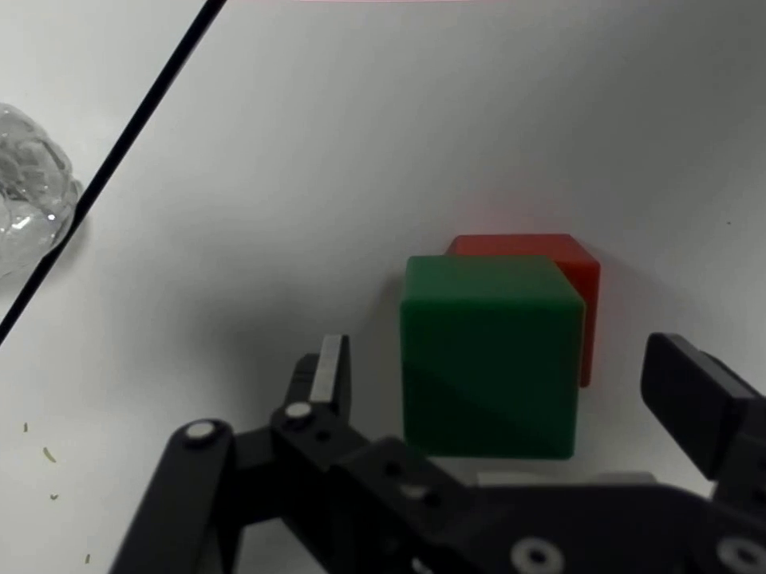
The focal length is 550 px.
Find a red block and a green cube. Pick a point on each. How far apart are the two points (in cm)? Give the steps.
Red block: at (569, 245), depth ~ 21.7 cm
Green cube: at (491, 308), depth ~ 14.6 cm
Difference in the image plane ~ 5.0 cm
Depth difference = 21.7 - 14.6 = 7.1 cm
Total distance = sqrt(difference in the image plane**2 + depth difference**2) = sqrt(5.0**2 + 7.1**2) = 8.7 cm
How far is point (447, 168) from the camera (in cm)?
23.2
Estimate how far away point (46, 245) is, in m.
0.23
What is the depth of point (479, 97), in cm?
22.2
